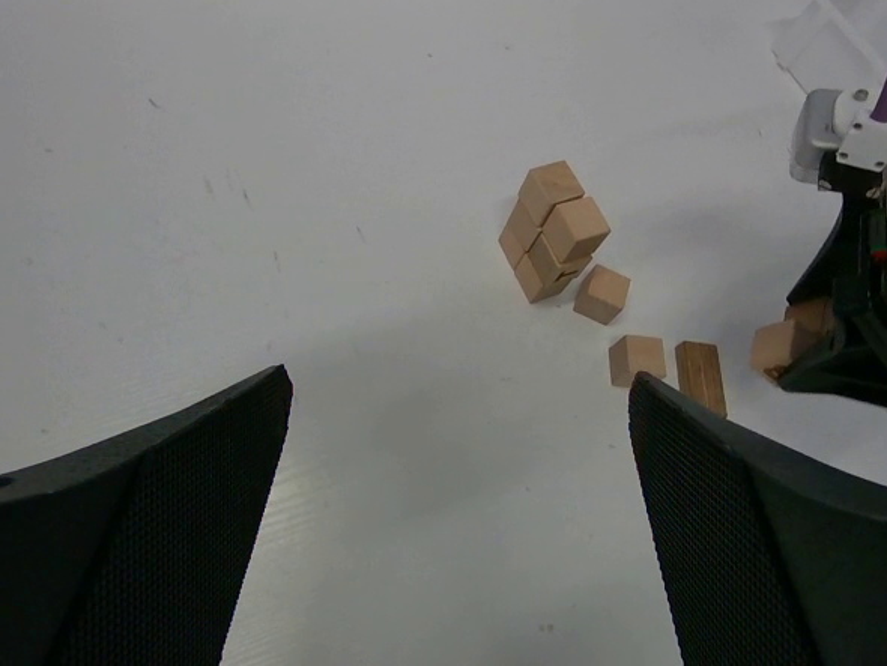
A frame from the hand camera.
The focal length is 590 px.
1. Would panning the wrist camera slightly left bring the cube located at (636, 354) nearer the image centre?
no
2. If you guide a person facing the camera toward the wood block located at (603, 293) by clock directions, with 12 straight ahead, is it closer to 3 o'clock or 9 o'clock?
9 o'clock
3. Which side of the wood block located at (603, 293) do I nudge, left or right, so it ends up closer to the middle of the image?
right
